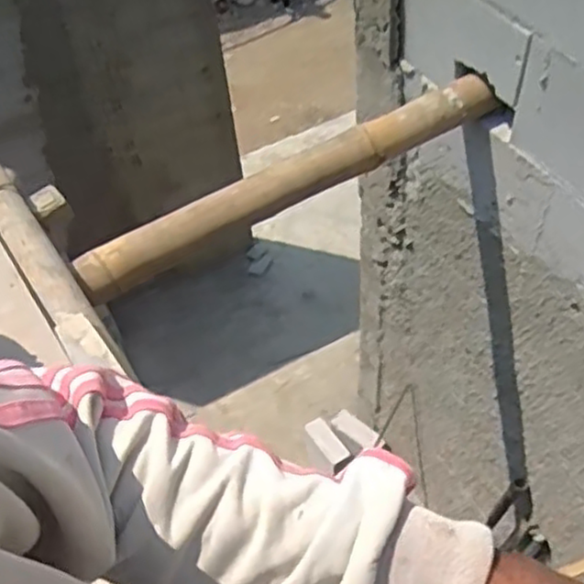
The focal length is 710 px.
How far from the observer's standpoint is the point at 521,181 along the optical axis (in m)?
1.20

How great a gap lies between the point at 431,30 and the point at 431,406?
43.38 inches

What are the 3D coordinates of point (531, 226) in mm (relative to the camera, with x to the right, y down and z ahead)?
(418, -114, 1230)

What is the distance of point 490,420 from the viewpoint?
171.8 centimetres

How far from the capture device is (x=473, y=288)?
150.0cm

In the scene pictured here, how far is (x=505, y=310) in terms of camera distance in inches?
56.57

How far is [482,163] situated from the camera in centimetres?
126.7

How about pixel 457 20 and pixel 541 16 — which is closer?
pixel 541 16

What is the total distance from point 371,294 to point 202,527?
167.6 cm

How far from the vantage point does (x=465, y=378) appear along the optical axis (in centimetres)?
173.8

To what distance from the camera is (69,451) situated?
33.0cm

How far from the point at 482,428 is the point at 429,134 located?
0.89m

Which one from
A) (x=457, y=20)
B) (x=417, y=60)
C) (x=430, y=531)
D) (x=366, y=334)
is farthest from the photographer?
(x=366, y=334)

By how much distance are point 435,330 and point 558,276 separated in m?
0.57

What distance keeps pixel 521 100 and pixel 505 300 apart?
0.45 meters

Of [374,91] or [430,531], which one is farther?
[374,91]

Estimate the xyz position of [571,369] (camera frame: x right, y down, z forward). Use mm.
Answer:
(525, 146, 1325)

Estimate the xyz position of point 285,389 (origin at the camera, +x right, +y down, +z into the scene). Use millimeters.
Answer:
(-26, 394, 2873)

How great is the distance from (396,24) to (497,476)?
1143 mm

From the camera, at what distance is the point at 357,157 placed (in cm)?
112.2

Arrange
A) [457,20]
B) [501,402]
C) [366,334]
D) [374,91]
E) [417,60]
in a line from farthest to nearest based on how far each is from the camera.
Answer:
1. [366,334]
2. [501,402]
3. [374,91]
4. [417,60]
5. [457,20]

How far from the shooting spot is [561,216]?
1154mm

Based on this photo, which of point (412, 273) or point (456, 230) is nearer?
point (456, 230)
